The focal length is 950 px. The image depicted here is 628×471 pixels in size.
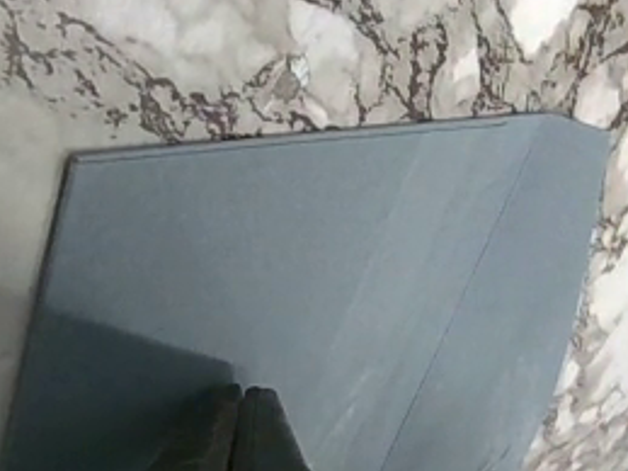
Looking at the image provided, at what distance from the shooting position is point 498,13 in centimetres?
15.0

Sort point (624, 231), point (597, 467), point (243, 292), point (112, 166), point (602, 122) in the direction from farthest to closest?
point (597, 467), point (624, 231), point (602, 122), point (243, 292), point (112, 166)

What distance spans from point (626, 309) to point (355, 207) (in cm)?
20.0

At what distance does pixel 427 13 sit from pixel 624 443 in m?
0.383

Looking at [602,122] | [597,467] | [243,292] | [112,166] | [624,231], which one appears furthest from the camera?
[597,467]

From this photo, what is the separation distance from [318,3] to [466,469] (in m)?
0.178

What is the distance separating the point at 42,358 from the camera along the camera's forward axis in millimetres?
111

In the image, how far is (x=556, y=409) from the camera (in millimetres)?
323

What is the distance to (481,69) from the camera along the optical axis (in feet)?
0.509

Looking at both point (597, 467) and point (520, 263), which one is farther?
point (597, 467)

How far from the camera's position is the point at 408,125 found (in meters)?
0.146

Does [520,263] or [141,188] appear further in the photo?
[520,263]

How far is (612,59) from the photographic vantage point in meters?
0.193

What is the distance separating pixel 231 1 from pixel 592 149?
0.125 m

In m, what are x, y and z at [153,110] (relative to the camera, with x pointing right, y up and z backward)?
(-0.018, 0.014, -0.105)

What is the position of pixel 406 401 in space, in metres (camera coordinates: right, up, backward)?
(0.020, -0.036, -0.204)

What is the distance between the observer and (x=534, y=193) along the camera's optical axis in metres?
0.195

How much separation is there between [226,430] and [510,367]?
5.50 inches

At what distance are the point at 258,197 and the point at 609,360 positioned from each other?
24.9 centimetres

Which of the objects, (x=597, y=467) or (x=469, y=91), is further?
(x=597, y=467)

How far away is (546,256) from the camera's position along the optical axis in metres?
0.221

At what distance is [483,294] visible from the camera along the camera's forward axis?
205 mm

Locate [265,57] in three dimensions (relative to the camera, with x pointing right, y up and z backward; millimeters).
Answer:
(-6, 21, -114)
